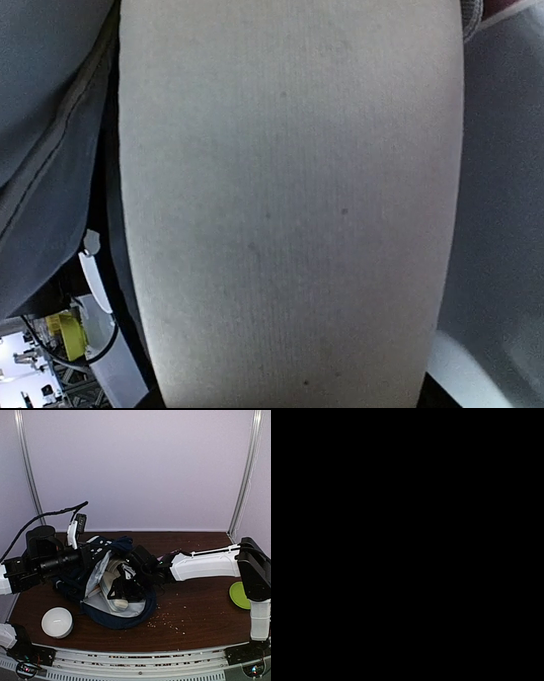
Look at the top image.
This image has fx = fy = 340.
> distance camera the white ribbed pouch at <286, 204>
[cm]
Estimated at 6 cm.
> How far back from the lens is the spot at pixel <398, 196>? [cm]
Roughly 6 cm from the viewpoint.
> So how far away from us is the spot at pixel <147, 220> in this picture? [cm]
I'd say 6 cm.
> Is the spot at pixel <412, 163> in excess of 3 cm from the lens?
yes
